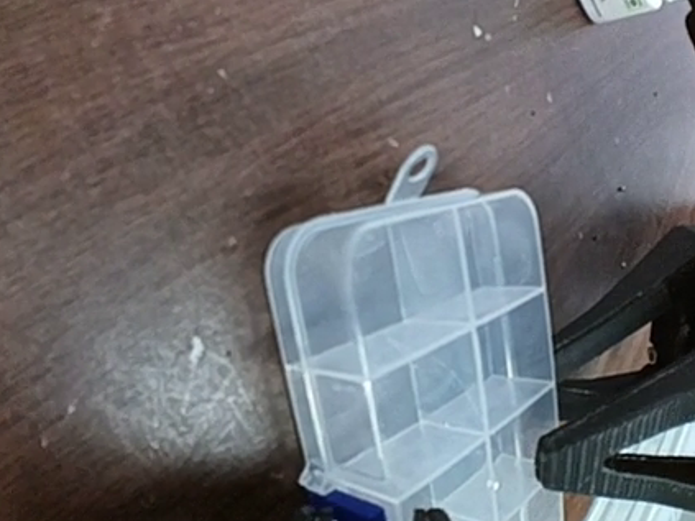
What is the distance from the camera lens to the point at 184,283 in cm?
9.1

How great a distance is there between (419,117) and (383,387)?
0.065 m

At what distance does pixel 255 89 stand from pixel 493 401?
8.8 centimetres

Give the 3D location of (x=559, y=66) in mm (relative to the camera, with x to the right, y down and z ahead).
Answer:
(79, -72, 188)

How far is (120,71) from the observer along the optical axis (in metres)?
0.083

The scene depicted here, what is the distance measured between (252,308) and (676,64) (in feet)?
1.177

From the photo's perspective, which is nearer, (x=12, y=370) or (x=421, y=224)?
(x=12, y=370)

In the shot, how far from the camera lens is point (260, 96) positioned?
10.2 centimetres

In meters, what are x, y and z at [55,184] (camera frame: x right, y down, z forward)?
(-0.045, -0.011, 0.076)

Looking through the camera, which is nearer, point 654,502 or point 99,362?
point 99,362

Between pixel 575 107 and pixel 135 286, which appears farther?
pixel 575 107

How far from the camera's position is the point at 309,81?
11.0 cm

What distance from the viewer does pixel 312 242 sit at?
0.103m

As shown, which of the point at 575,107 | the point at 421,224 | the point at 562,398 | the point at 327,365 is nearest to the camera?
the point at 327,365

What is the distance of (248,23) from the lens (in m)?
0.100

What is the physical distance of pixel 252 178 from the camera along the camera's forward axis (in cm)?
10.1

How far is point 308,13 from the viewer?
0.110 meters

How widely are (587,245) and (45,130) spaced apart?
18.1 centimetres

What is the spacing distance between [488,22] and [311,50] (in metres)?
0.075

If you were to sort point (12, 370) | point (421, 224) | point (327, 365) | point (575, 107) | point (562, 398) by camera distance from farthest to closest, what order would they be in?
1. point (575, 107)
2. point (562, 398)
3. point (421, 224)
4. point (327, 365)
5. point (12, 370)

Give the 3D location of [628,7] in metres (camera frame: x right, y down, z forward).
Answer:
(0.119, -0.107, 0.197)

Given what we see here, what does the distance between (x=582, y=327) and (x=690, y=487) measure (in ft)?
0.177

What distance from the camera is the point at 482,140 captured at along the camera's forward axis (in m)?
0.150
